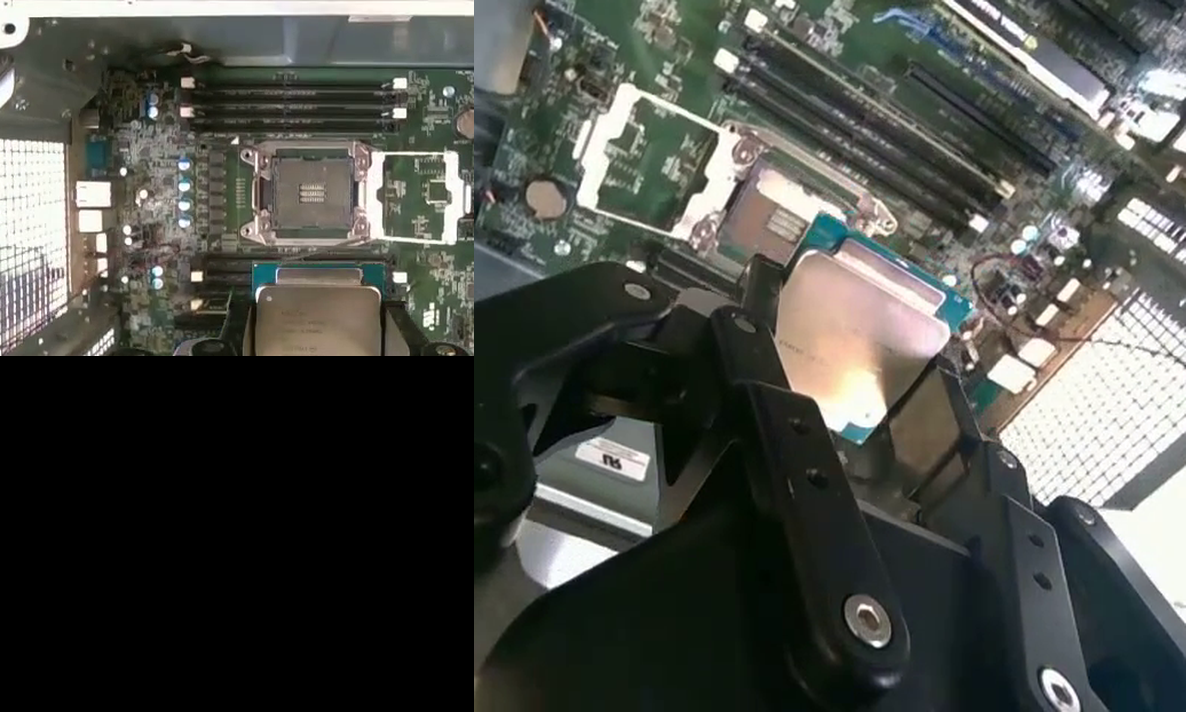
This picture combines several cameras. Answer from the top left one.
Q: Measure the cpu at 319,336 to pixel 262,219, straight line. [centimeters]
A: I get 17.9 centimeters.
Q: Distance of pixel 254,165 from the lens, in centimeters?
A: Somewhere near 33.0 centimeters.
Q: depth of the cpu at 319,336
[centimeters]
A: 15.2 centimeters, roughly.
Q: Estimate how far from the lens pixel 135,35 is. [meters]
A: Roughly 0.259 meters.
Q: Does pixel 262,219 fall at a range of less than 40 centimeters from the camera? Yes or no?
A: Yes.
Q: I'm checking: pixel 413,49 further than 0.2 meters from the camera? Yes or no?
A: Yes.
